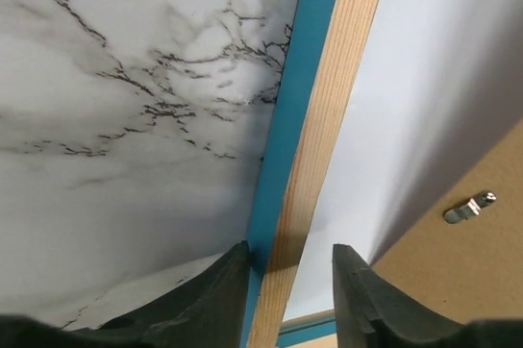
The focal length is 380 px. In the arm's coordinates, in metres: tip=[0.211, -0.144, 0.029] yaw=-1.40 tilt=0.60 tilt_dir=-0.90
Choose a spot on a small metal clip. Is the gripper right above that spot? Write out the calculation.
Small metal clip: at (484, 199)
Going straight down, the gripper lands at: (288, 247)
Error right in the image: about 0.089 m
Error up in the image: about 0.005 m
Image right, in the arm's axes = (cos(yaw), sin(yaw)) = (cos(-1.40), sin(-1.40)) = (0.170, -0.985)
Image up, in the arm's axes = (-sin(yaw), cos(yaw)) = (0.985, 0.170)
Move = error right * image right + error up * image up = 0.089 * (0.170, -0.985) + 0.005 * (0.985, 0.170) = (0.020, -0.087) m
Goal = tip + move = (0.211, -0.144) + (0.020, -0.087) = (0.231, -0.231) m
Length of the move = sqrt(0.020^2 + (-0.087)^2) = 0.089 m
Lined up (within 0.02 m)? 0.089 >= 0.02, so no
